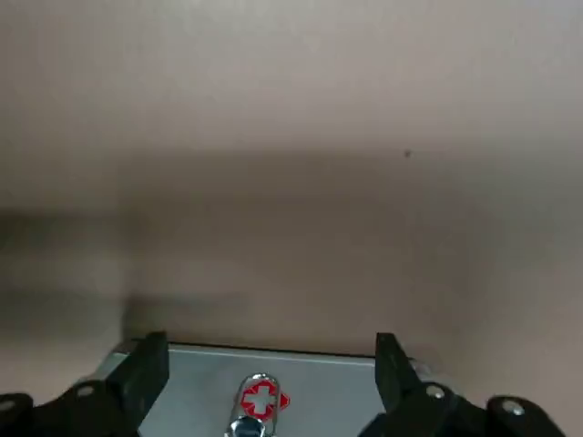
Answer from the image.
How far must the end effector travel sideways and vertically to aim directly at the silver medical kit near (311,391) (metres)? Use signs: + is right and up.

(+0.019, -0.072)

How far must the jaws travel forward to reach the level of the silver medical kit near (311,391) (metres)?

0.072

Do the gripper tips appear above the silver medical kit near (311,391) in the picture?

yes

